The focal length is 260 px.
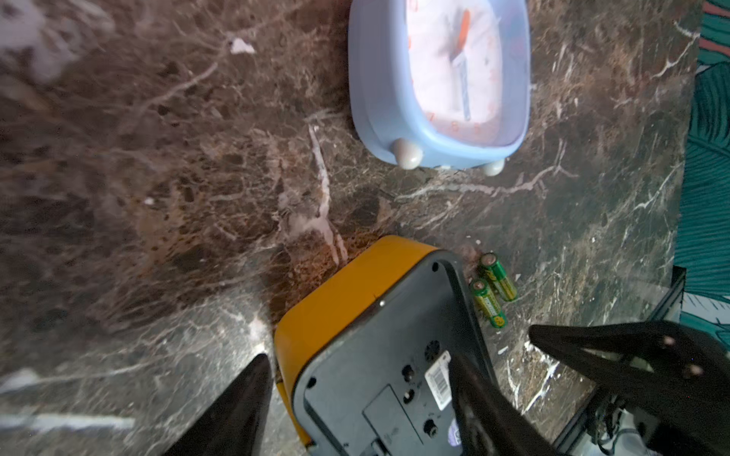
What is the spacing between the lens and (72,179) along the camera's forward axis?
0.296ft

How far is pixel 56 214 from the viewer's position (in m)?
0.090

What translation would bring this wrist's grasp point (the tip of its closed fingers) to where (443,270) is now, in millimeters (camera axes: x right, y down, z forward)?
(43, -27, 34)

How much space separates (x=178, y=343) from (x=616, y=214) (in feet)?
1.527

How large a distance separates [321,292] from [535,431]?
9.7 centimetres

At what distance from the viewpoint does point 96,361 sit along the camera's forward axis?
0.330ft

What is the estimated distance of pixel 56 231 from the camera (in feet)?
0.296

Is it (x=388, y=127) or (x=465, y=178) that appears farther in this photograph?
(x=465, y=178)

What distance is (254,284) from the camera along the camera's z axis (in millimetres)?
125

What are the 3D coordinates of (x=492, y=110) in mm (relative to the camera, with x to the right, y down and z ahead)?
(72, -55, 136)

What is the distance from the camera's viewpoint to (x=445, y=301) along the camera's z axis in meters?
0.135

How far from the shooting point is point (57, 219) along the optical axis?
0.090 m

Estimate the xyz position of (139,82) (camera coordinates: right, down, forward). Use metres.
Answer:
(-0.081, -0.049, 0.095)

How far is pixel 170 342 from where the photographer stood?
112 mm

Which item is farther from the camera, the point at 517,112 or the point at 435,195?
the point at 435,195

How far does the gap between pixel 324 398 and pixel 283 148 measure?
10.6cm

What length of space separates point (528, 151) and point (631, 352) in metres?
0.145

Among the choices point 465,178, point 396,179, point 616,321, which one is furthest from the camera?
point 616,321

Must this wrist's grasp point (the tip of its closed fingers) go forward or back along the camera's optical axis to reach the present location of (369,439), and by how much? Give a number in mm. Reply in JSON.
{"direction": "forward", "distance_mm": 29}

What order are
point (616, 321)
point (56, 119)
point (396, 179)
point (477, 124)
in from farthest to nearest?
point (616, 321) → point (396, 179) → point (477, 124) → point (56, 119)

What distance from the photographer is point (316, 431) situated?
0.108 m

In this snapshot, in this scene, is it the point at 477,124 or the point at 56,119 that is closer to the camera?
the point at 56,119

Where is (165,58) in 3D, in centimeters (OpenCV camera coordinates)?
(-7.4, -5.8, 9.8)

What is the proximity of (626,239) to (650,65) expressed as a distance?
0.205m

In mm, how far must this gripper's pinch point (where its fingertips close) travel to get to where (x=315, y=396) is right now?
28

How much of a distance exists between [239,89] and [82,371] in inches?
4.81

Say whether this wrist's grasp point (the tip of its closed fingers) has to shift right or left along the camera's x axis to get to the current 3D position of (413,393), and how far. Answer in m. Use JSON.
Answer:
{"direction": "right", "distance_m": 0.029}
